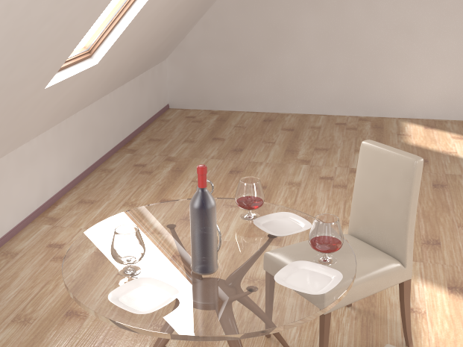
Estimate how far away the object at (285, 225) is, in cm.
294.8
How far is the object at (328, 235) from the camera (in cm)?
262.1
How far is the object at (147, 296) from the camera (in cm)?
241.1
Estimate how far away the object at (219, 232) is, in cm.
269.6
